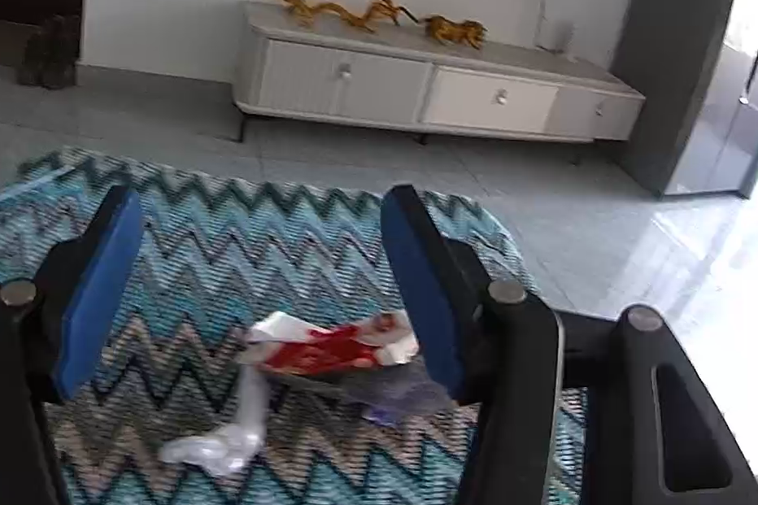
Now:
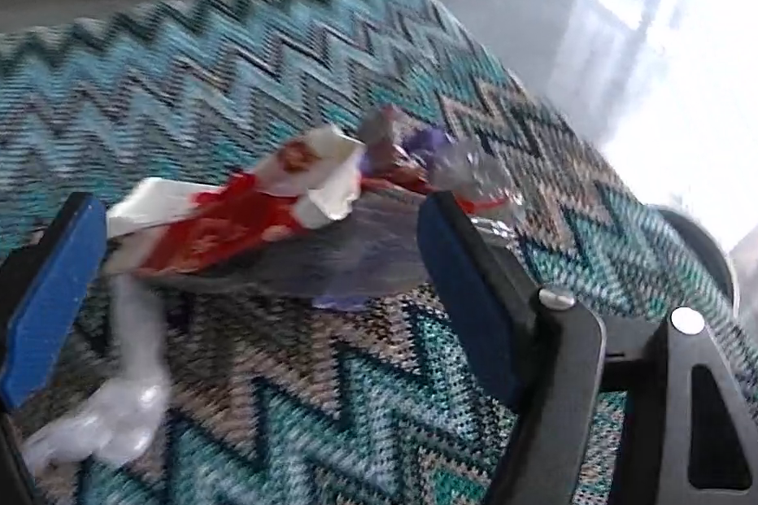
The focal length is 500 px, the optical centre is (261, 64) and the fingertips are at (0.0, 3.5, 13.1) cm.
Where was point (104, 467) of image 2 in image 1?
[203, 476]
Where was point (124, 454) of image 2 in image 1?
[222, 470]
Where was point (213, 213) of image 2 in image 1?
[317, 344]
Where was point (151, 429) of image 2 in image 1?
[245, 459]
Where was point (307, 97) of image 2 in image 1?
[392, 284]
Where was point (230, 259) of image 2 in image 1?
[322, 373]
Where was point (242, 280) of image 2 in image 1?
[327, 385]
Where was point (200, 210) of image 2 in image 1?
[311, 340]
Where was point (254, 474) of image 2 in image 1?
out of view
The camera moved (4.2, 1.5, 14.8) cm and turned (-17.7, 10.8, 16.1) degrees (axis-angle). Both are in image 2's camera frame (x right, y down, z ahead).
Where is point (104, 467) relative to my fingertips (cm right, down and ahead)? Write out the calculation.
Match in image 1: (203, 476)
Lens distortion: too large to triangulate
Estimated depth ≈ 16.0 cm
Right of the camera ≈ -7.0 cm
Down from the camera ≈ 18.0 cm
From the fingertips = (right, down, depth) - fingertips = (-7.0, 18.0, 16.0) - (0.0, 3.5, 13.1) = (-7.0, 14.5, 2.9) cm
If I closed now, would that point be between the fingertips? no
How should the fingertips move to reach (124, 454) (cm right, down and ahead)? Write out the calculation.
Match in image 1: (222, 470)
Lens distortion: too large to triangulate
Estimated depth ≈ 15.5 cm
Right of the camera ≈ -5.7 cm
Down from the camera ≈ 16.3 cm
From the fingertips = (right, down, depth) - fingertips = (-5.7, 16.3, 15.5) - (0.0, 3.5, 13.1) = (-5.7, 12.8, 2.4) cm
If I closed now, would that point be between the fingertips? no
